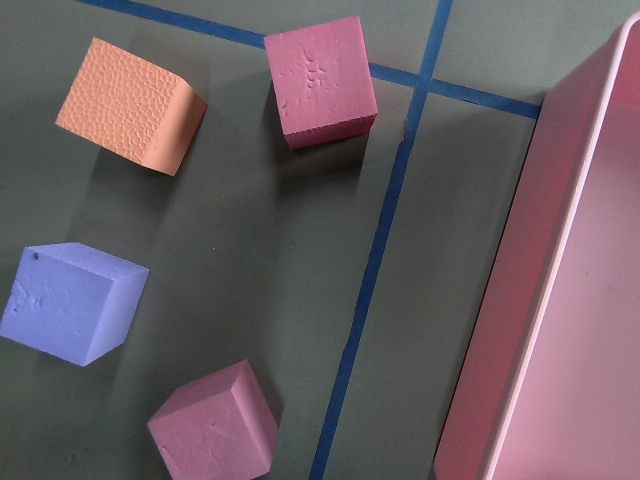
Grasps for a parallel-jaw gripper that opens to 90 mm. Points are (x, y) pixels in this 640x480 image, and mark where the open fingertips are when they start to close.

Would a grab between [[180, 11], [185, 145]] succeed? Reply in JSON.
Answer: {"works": false, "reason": "finger_hits_object"}

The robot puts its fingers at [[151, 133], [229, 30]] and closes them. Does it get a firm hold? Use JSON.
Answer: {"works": false, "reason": "finger_hits_object"}

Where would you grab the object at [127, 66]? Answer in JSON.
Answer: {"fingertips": [[102, 164], [176, 60]]}

